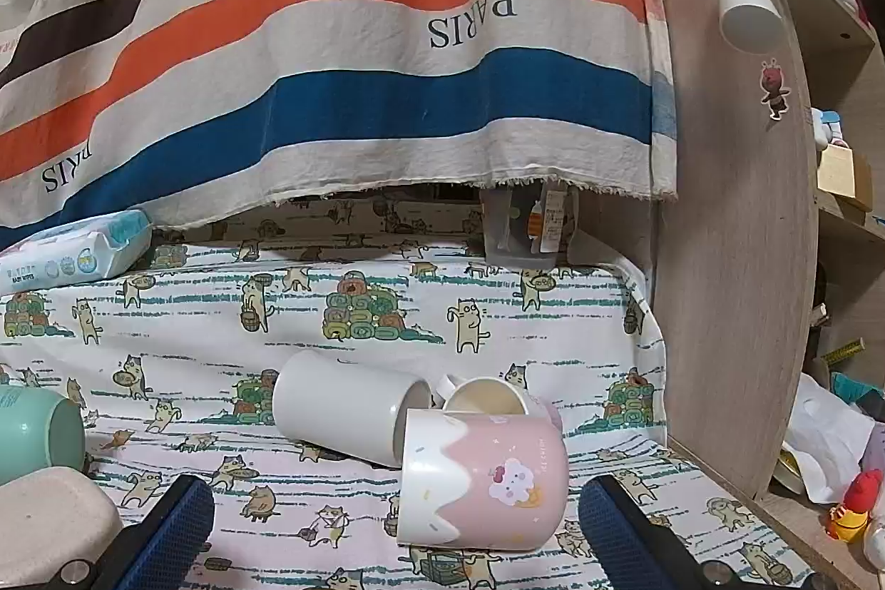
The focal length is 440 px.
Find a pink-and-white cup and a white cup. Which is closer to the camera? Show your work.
Pink-and-white cup: at (483, 479), depth ~ 21.7 cm
White cup: at (348, 409), depth ~ 33.0 cm
Comparison: 21.7 < 33.0
Answer: pink-and-white cup
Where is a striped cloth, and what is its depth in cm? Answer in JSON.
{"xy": [197, 48], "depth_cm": 34.1}
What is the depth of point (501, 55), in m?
0.294
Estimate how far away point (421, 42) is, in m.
0.354
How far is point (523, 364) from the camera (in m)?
0.425
